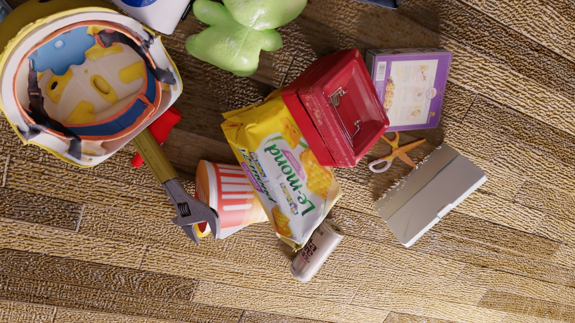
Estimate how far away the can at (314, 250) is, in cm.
86.1
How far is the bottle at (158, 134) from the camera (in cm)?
68.0
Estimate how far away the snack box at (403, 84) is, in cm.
73.9
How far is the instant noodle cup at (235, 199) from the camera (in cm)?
72.4
